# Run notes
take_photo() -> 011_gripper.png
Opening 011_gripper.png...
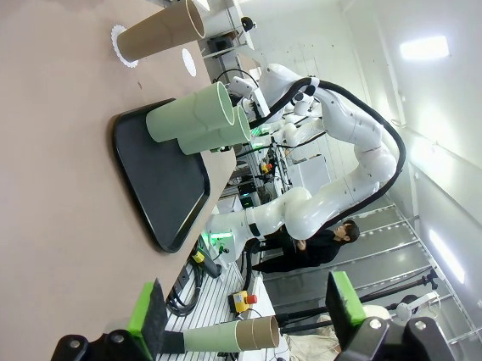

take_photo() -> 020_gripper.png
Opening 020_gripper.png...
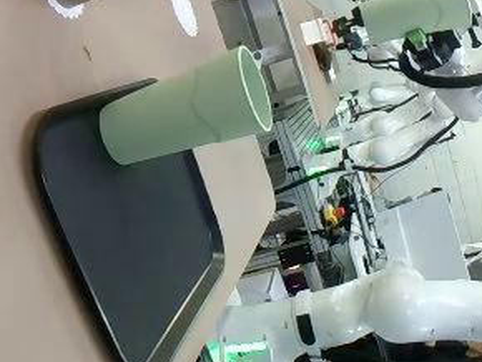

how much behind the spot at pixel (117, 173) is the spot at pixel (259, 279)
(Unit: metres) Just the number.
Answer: 1.897
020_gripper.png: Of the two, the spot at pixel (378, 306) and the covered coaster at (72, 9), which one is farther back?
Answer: spot at pixel (378, 306)
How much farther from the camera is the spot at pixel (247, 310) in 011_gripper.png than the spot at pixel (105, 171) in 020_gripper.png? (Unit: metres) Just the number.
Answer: 0.562
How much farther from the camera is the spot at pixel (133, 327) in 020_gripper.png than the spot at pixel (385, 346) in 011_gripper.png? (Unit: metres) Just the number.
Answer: 0.459
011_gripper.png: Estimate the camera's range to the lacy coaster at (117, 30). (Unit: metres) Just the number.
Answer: 0.528
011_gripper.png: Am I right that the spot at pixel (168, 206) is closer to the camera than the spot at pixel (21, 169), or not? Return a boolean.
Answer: False
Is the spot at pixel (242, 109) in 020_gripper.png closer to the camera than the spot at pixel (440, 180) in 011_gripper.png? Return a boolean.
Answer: True
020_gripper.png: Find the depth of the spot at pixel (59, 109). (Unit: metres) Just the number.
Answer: 0.509
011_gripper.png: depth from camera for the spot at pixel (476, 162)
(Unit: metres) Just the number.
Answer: 2.388
